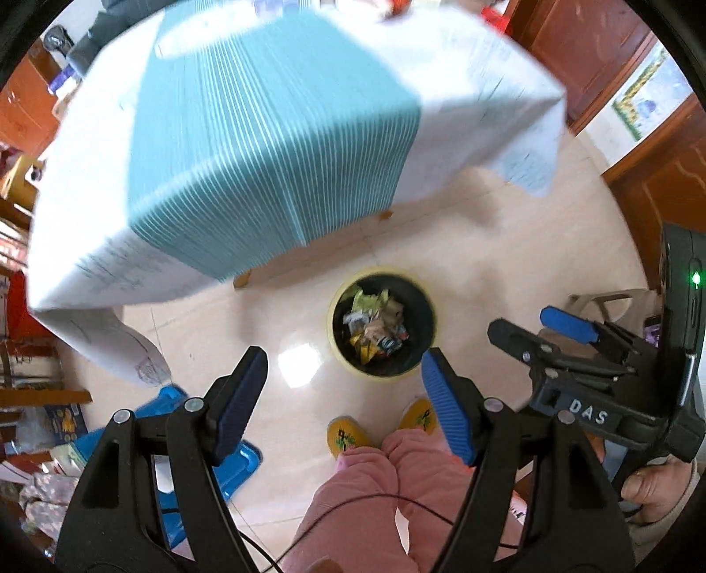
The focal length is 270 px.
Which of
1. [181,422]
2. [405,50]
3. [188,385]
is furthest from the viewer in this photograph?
[188,385]

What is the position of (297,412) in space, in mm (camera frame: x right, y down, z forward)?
(-151, 378, 709)

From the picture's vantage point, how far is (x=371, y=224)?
84.8 centimetres

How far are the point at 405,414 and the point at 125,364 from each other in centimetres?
69.3

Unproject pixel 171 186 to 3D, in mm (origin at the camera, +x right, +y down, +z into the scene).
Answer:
(-125, -66, 152)

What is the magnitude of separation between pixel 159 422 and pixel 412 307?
59.7 centimetres

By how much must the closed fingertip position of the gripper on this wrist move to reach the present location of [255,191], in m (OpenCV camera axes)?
(-0.067, -0.098, 0.049)

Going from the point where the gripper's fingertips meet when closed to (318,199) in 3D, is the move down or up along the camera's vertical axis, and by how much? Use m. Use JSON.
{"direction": "up", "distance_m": 0.104}

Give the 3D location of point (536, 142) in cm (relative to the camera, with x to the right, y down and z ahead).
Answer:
(22.9, -17.1, 24.5)

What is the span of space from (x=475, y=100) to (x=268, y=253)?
25.1 cm

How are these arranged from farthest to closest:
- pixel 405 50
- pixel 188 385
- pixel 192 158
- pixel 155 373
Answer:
1. pixel 188 385
2. pixel 155 373
3. pixel 405 50
4. pixel 192 158

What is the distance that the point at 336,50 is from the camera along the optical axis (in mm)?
196

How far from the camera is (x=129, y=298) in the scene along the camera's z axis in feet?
0.692

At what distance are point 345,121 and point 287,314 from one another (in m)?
0.673

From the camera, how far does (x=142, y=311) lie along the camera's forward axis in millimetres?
775

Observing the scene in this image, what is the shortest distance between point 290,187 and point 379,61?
153 mm

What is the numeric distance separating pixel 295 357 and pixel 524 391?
76.0cm

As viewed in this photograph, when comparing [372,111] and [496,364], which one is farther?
[496,364]

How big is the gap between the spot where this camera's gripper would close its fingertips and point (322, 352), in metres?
0.652

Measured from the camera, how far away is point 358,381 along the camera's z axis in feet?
2.414

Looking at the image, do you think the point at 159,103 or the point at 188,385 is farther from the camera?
the point at 188,385

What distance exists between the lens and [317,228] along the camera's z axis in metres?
0.273

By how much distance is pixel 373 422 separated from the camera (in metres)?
0.706

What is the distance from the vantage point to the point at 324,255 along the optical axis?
82.5 cm

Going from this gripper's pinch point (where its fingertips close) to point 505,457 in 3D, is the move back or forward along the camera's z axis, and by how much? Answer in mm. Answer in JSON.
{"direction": "back", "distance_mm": 77}

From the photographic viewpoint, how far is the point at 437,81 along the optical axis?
7.23 inches

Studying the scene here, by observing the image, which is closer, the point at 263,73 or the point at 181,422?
the point at 181,422
